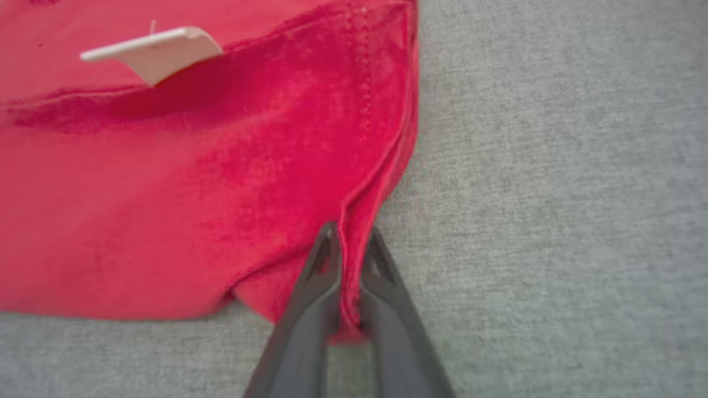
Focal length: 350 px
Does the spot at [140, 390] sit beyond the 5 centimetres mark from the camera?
yes
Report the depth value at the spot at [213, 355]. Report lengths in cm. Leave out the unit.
9.5
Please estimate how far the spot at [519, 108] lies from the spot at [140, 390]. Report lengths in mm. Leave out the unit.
143
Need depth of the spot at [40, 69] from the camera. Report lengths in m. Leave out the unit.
0.169
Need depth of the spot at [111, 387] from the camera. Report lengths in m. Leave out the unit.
0.095
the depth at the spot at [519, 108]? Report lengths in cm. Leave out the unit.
11.6
